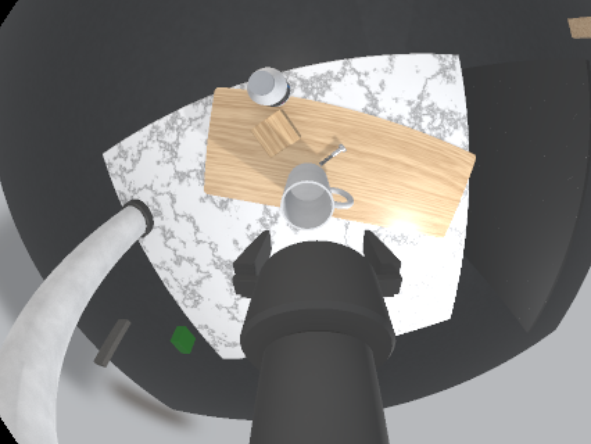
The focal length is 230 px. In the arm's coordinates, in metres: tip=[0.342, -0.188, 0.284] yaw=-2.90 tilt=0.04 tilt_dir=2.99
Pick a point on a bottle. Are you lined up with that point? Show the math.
Bottle: pixel (265, 85)
Going straight down, the gripper lands at: (312, 167)
Gap right in the picture ~ -0.055 m
Gap up in the picture ~ 0.130 m
Picture right, in the arm's axes = (cos(yaw), sin(yaw)) = (cos(-2.90), sin(-2.90)) = (-0.971, -0.239)
Picture up, in the arm's axes = (-sin(yaw), cos(yaw)) = (0.239, -0.971)
Move = gap right * picture right + gap up * picture up = -0.055 * (-0.971, -0.239) + 0.130 * (0.239, -0.971) = (0.084, -0.113) m
Goal = tip + move = (0.342, -0.188) + (0.084, -0.113) = (0.426, -0.301) m
Distance to move = sqrt(0.084**2 + (-0.113)**2) = 0.141 m
Lined up (within 0.02 m)? 0.141 >= 0.02, so no
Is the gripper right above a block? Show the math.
Block: pixel (276, 133)
Going straight down, the gripper lands at: (312, 167)
Gap right in the picture ~ -0.052 m
Gap up in the picture ~ 0.064 m
Picture right, in the arm's axes = (cos(yaw), sin(yaw)) = (cos(-2.90), sin(-2.90)) = (-0.971, -0.239)
Picture up, in the arm's axes = (-sin(yaw), cos(yaw)) = (0.239, -0.971)
Move = gap right * picture right + gap up * picture up = -0.052 * (-0.971, -0.239) + 0.064 * (0.239, -0.971) = (0.066, -0.050) m
Goal = tip + move = (0.342, -0.188) + (0.066, -0.050) = (0.408, -0.238) m
Distance to move = sqrt(0.066**2 + (-0.050)**2) = 0.083 m
Lined up (within 0.02 m)? 0.083 >= 0.02, so no
